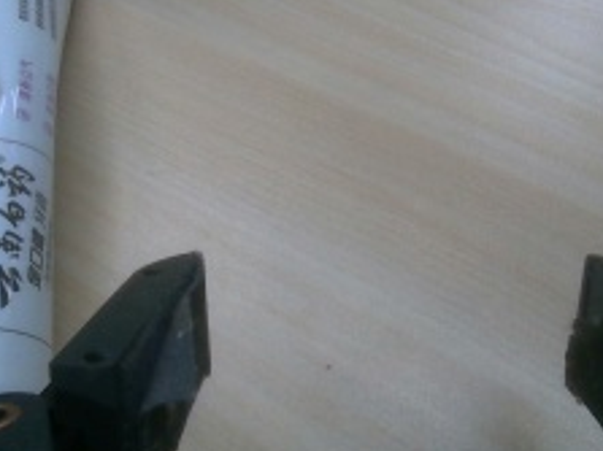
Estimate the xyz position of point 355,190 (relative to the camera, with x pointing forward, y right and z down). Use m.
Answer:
(0.157, 0.015, -0.009)

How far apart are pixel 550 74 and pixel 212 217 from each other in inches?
4.25

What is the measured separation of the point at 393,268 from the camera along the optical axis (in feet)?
0.471

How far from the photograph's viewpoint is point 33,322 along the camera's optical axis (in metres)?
0.120

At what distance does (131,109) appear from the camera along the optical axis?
17.9 centimetres

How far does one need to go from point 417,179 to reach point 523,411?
65 mm

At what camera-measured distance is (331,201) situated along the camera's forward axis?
0.511 feet

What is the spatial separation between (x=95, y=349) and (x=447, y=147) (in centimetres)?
11.9

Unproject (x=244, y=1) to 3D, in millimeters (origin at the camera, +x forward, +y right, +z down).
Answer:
(201, -18, -75)

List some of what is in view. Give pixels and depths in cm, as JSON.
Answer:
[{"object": "tube", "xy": [4, 198], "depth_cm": 12.8}]

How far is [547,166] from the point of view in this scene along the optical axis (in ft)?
0.510

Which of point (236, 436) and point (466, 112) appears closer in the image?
point (236, 436)

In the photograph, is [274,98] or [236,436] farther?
[274,98]

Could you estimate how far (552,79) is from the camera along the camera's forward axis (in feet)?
0.563

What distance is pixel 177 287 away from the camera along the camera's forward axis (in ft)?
0.277

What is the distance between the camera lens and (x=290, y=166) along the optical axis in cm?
16.3

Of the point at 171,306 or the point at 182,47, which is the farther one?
the point at 182,47
